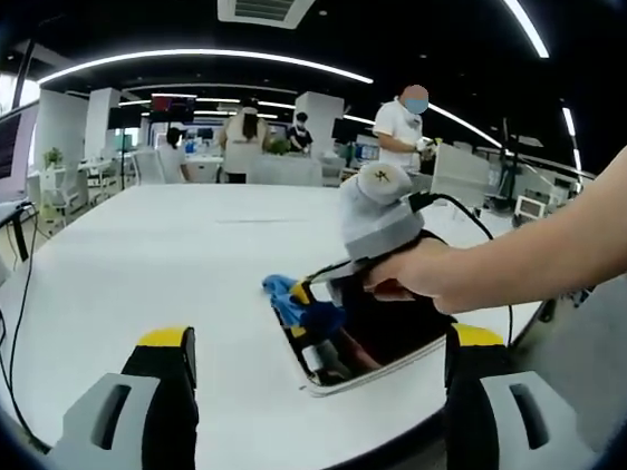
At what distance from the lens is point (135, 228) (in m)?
0.469

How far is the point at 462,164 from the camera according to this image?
1.274 meters

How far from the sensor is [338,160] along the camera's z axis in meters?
3.622

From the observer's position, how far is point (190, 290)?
0.994ft

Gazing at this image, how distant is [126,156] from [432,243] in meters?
4.310

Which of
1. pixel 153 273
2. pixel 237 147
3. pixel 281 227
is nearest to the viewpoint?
pixel 153 273

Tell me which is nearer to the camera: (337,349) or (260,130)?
(337,349)

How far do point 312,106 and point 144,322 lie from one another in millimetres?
6213

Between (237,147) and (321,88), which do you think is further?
(321,88)

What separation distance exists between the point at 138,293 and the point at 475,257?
0.396 metres

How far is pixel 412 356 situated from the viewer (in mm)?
229

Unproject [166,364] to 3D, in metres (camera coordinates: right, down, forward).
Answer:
(-0.056, 0.049, 0.067)

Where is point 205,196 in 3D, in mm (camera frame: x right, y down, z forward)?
(-424, -150, 856)

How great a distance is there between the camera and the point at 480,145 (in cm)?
495.0

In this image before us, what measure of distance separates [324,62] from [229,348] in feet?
17.360

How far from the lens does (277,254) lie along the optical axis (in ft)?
1.506

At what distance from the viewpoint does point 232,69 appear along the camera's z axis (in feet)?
14.472

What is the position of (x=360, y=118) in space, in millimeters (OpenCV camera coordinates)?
(1255, -3093, 5665)

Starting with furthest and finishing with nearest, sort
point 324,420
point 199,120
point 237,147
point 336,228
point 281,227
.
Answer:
point 199,120
point 237,147
point 336,228
point 281,227
point 324,420

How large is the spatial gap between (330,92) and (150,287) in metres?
6.470

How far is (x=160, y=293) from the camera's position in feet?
0.912

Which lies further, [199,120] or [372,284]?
[199,120]

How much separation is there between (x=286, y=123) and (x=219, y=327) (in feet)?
21.050
